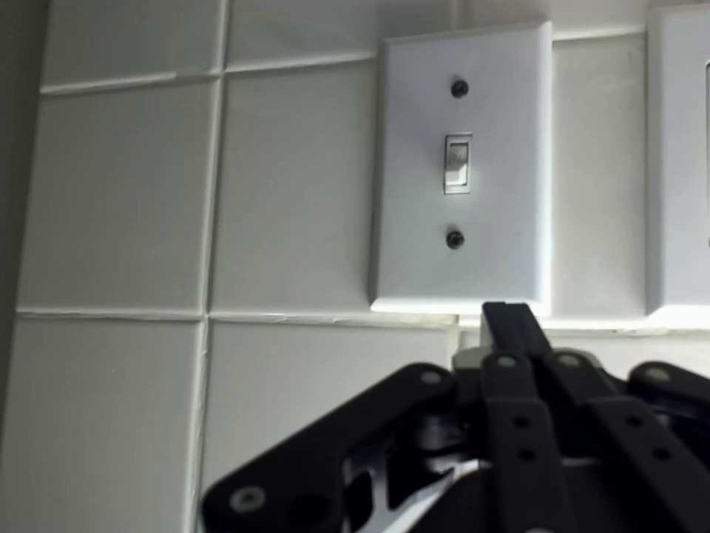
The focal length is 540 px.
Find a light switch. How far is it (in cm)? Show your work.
Location: (457, 164)
Edge pixels: (456, 193), (458, 134)
Apparent size = √((458 − 456)² + (193 − 134)²) = 59 px
Real size ≈ 2.3 cm
Distance from the camera = focal length × real size / apparent size = 540 × 2.3 / 59 = 21.1 cm
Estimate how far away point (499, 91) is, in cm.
20.9
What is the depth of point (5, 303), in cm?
26.9
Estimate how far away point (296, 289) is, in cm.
22.5
